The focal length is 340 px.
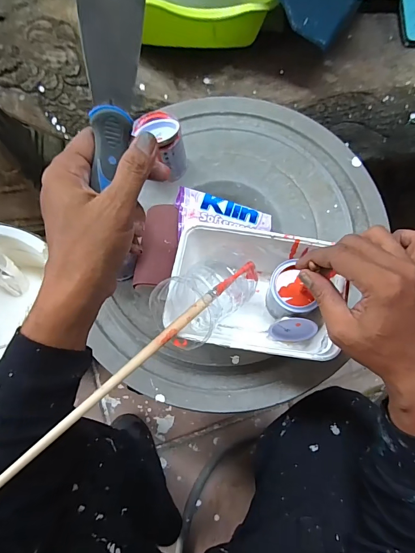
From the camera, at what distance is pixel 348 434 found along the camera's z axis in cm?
38.8

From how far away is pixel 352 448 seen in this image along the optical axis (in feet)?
1.24

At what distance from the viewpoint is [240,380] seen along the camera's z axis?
0.40 metres

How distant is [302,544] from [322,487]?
0.07 m

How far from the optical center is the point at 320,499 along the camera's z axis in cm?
36.8

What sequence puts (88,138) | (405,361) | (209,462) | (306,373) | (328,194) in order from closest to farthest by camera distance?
(405,361) < (88,138) < (306,373) < (328,194) < (209,462)

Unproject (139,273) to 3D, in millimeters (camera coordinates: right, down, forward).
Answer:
(-74, -1, 391)

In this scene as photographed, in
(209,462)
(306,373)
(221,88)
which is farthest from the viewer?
(209,462)

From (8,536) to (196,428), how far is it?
0.53 metres

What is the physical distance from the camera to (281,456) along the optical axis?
1.387ft

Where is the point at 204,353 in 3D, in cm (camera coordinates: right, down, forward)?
(-0.2, 9.2, 39.5)

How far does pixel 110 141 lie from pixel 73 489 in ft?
1.05

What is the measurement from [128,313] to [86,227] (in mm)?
183

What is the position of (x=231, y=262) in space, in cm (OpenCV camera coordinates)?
(2.8, -1.2, 37.8)

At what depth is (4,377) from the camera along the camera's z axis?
0.822 feet

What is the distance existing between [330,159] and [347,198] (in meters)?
0.06

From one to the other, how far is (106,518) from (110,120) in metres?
0.38

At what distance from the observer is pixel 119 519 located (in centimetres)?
35.6

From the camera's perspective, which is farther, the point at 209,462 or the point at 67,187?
the point at 209,462

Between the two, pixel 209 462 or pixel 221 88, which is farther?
pixel 209 462

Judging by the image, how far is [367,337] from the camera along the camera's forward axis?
0.26m

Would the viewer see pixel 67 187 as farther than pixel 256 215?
No

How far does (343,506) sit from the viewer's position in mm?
356
